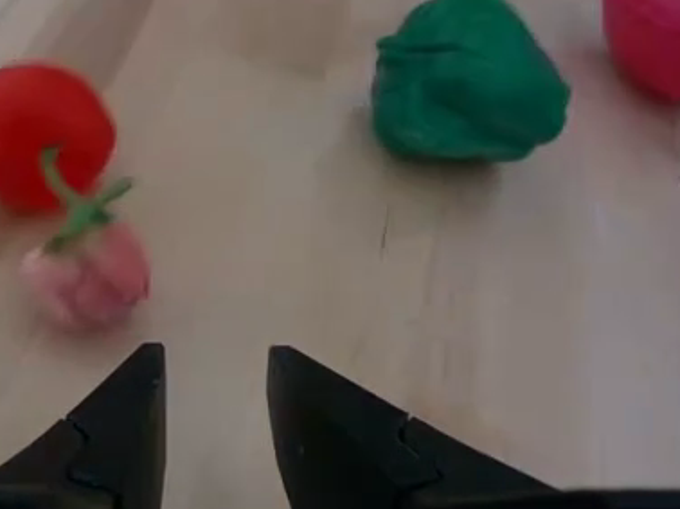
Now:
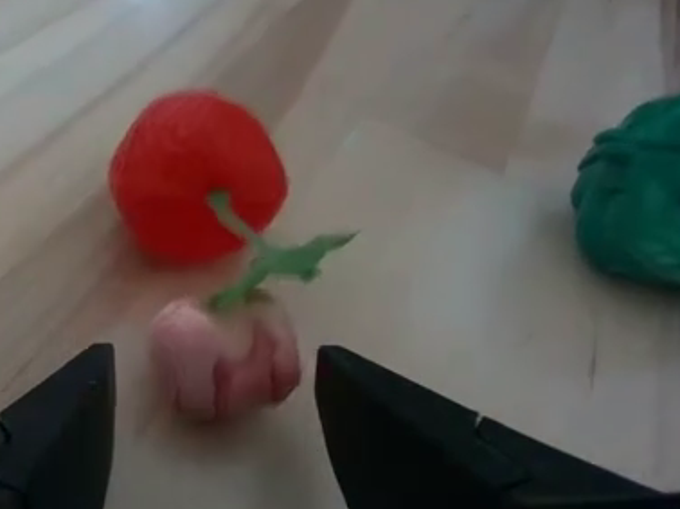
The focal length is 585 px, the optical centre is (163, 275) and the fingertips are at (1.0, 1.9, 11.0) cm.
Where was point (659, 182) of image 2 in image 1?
[418, 80]
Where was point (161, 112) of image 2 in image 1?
out of view
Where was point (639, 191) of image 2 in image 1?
[406, 89]
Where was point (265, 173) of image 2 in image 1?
[91, 128]
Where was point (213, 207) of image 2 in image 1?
[42, 167]
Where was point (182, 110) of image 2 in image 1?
[12, 83]
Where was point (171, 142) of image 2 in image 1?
[4, 113]
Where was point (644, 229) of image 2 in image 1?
[411, 120]
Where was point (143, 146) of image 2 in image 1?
out of view
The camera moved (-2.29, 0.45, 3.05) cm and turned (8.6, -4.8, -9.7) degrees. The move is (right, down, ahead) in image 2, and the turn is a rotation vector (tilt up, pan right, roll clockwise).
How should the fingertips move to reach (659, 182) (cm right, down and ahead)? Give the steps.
Same point in image 1: (418, 80)
Lens distortion: small
With the camera's turn undone = (418, 80) rotated by (-8.6, 4.8, 9.7) degrees = (492, 217)
Parallax in x = 492 - 659 = -167 px
Pixels from centre = 492 - 163 = 329 px
Depth = (focal length × move right - pixels from centre × move ahead) / parallax = (585 × (-2.29) - 329 × 3.05) / (-167) = (-1339.65 - 1003.45) / (-167) = -2343.1 / (-167) = 14.0 cm
Right of the camera = (x - centre x) × depth / focal length = (659 - 163) × 14.0 / 585 = 11.9 cm
Down from the camera = (y - centre y) × depth / focal length = (182 - 275) × 14.0 / 585 = -2.2 cm
From the fingertips = (right, down, depth) - fingertips = (11.9, -2.2, 14.0) - (1.0, 1.9, 11.0) = (10.9, -4.1, 3.0) cm
Between the fingers? no
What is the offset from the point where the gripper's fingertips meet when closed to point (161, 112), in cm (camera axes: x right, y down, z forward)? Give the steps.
Same point in image 1: out of view, so can't triangulate
Estimated depth ≈ 12.7 cm
Right of the camera = (x - centre x) × depth / focal length = (161 - 163) × 12.7 / 585 = 0.0 cm
Down from the camera = (y - centre y) × depth / focal length = (112 - 275) × 12.7 / 585 = -3.5 cm
From the fingertips = (right, down, depth) - fingertips = (0.0, -3.5, 12.7) - (1.0, 1.9, 11.0) = (-1.0, -5.4, 1.7) cm
Between the fingers? no
